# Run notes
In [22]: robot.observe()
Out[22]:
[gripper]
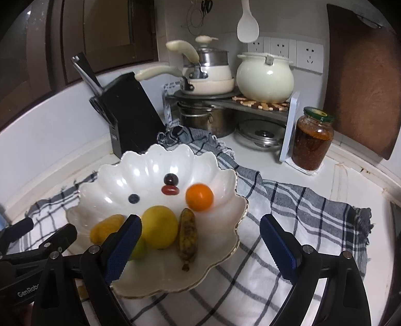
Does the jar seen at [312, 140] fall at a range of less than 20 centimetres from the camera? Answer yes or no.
No
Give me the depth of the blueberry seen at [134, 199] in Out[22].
I'd estimate 28.0 centimetres.
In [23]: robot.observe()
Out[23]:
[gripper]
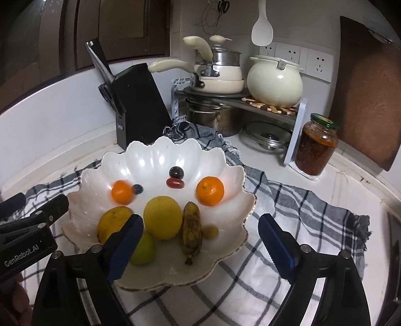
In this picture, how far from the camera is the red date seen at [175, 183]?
Looks like 28.9 centimetres.
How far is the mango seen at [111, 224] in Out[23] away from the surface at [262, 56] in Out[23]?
~46.4 centimetres
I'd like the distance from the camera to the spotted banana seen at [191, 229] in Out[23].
The depth is 19.4 centimetres.
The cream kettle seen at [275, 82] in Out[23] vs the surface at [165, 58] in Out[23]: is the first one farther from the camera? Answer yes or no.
No
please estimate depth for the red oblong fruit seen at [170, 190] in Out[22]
The depth is 29.1 centimetres.
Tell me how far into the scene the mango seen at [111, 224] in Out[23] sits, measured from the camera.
I'd say 18.2 centimetres.
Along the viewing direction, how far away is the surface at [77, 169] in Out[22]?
39.3 centimetres, roughly.
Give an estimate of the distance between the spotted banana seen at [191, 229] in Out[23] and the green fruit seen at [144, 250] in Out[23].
approx 6.7 centimetres
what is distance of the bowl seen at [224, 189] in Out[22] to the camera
It's roughly 25.4 centimetres from the lens.
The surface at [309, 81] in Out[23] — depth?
The surface at [309, 81] in Out[23] sits about 35.8 centimetres away.
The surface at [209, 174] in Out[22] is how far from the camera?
Roughly 28.8 centimetres.
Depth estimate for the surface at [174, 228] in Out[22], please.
Depth: 19.9 centimetres.
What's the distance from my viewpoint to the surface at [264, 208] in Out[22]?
Roughly 25.8 centimetres from the viewpoint.
